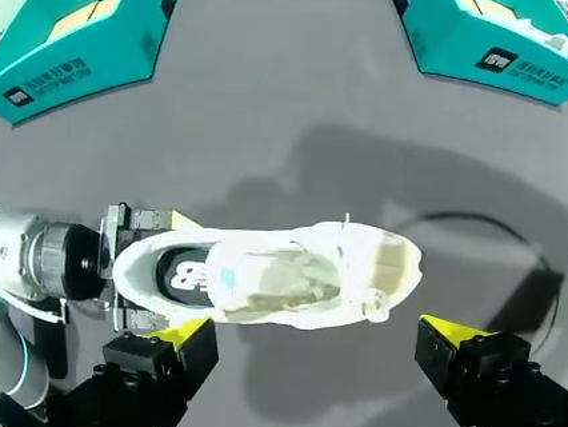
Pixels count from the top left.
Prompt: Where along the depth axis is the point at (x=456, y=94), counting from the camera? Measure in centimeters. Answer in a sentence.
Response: Measured from the camera, the point at (x=456, y=94) is 34.3 centimeters away.

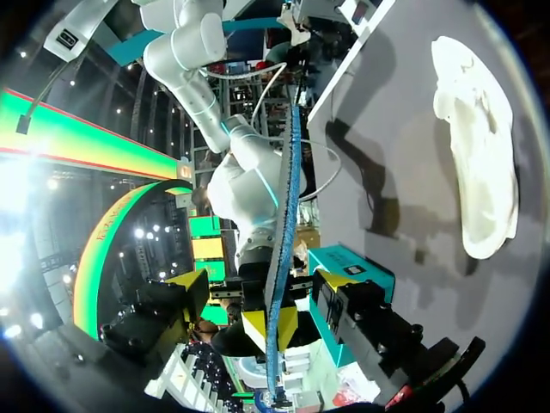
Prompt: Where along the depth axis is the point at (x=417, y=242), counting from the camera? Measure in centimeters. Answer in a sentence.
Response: Measured from the camera, the point at (x=417, y=242) is 28.0 centimeters away.

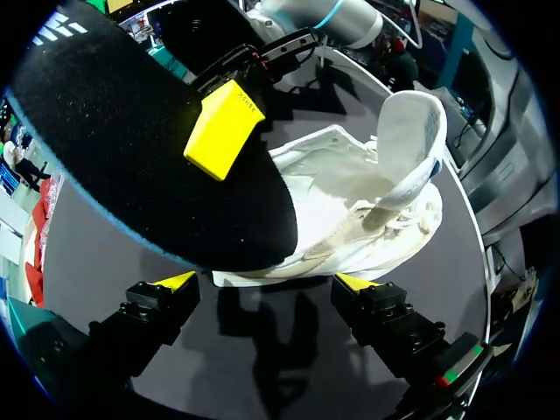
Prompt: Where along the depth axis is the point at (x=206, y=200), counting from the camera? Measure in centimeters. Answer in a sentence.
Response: Measured from the camera, the point at (x=206, y=200) is 6.9 centimeters away.

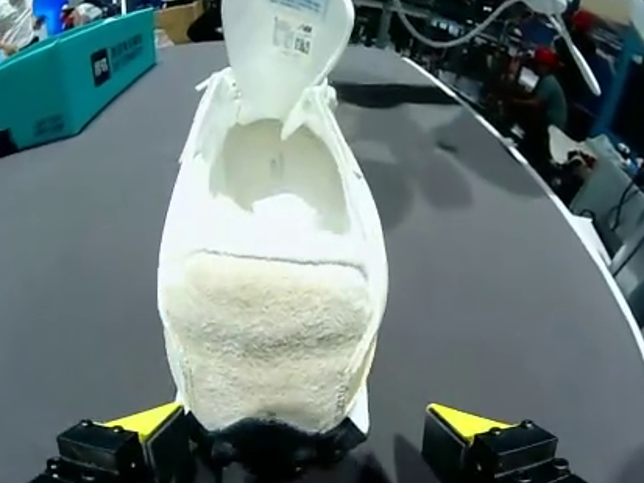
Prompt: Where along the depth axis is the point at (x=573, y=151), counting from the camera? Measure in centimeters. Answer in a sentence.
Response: Measured from the camera, the point at (x=573, y=151) is 166.0 centimeters away.

